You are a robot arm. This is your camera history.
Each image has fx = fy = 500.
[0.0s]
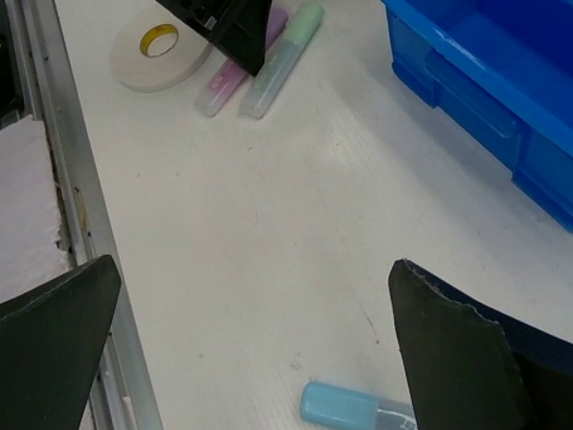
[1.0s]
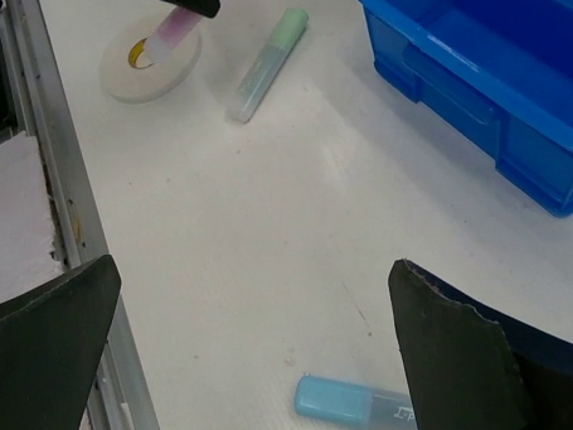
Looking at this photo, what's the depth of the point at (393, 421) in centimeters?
28 cm
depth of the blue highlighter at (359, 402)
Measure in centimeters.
29 cm
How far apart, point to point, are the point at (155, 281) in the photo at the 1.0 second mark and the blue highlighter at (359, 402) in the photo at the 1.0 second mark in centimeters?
18 cm
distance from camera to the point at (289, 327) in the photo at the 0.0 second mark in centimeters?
33 cm
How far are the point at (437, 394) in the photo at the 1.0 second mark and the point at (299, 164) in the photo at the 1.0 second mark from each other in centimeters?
29 cm
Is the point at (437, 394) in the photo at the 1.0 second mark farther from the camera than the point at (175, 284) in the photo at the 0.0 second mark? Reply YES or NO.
NO
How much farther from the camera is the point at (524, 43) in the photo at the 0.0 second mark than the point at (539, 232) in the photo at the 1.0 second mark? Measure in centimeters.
6 cm
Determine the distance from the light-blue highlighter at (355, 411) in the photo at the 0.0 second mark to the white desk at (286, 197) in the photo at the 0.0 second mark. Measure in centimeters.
16 cm
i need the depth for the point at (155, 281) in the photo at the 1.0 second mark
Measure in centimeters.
38 cm
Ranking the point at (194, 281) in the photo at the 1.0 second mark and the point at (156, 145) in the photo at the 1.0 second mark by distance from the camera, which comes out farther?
the point at (156, 145) in the photo at the 1.0 second mark
